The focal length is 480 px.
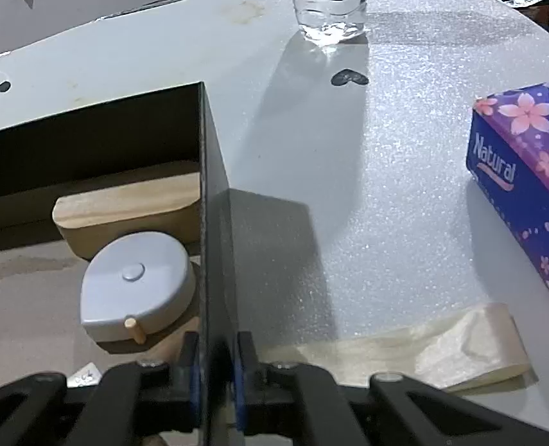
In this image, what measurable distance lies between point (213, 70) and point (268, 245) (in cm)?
19.7

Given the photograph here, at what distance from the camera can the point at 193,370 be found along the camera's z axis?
0.099 metres

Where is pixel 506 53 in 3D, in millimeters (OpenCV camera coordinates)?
(193, -136, 342)

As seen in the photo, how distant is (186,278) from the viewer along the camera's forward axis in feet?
0.669

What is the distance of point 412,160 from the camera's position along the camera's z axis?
26.8cm

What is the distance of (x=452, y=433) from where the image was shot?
0.070 m

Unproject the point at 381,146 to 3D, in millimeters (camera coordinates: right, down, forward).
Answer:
(64, -45, 279)

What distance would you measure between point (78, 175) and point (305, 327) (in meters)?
0.148

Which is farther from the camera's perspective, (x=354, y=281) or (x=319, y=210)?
(x=319, y=210)

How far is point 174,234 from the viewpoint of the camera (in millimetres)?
230

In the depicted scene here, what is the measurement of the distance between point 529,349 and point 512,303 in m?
0.024

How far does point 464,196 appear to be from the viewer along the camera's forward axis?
0.243 meters

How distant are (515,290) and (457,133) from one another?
11.7cm

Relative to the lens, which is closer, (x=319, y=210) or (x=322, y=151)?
(x=319, y=210)

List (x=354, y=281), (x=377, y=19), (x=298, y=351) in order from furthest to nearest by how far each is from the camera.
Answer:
(x=377, y=19) > (x=354, y=281) > (x=298, y=351)

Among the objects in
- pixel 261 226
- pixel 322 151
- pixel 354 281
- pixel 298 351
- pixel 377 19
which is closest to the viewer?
pixel 298 351

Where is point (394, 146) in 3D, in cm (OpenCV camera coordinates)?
(7.2, -4.5, 27.8)

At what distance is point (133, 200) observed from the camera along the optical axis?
0.231 meters

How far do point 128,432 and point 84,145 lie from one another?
7.88 inches

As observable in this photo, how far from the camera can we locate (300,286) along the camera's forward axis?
0.217 metres

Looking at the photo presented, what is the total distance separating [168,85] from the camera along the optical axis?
1.195 feet

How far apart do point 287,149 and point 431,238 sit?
10.6 cm

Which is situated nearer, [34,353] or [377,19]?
[34,353]
